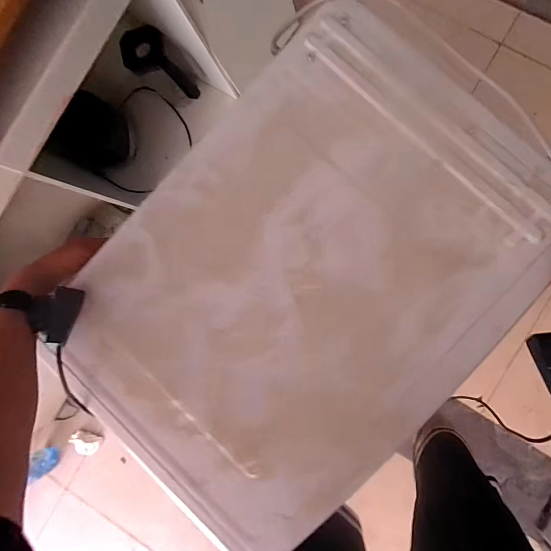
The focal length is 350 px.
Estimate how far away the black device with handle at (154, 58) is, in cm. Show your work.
Endpoints: (142, 25), (192, 99)
Real size ≈ 28.8 cm
Apparent size = √((192 − 142)² + (99 − 25)²) = 89 px
Distance from the camera = focal length × real size / apparent size = 350 × 28.8 / 89 = 113.3 cm
